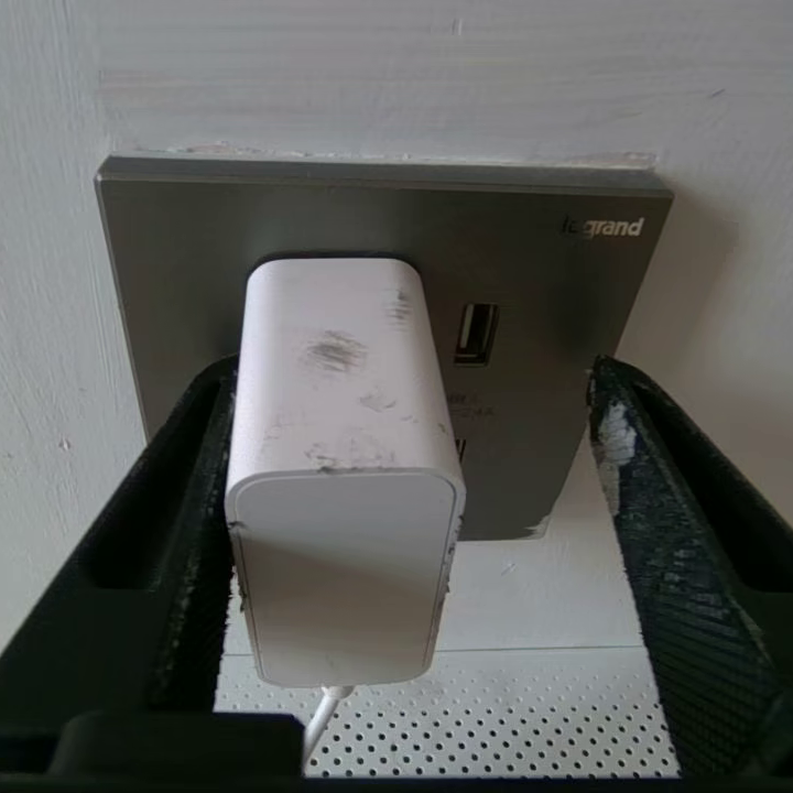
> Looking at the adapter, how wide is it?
roughly 27 mm
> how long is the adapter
roughly 66 mm
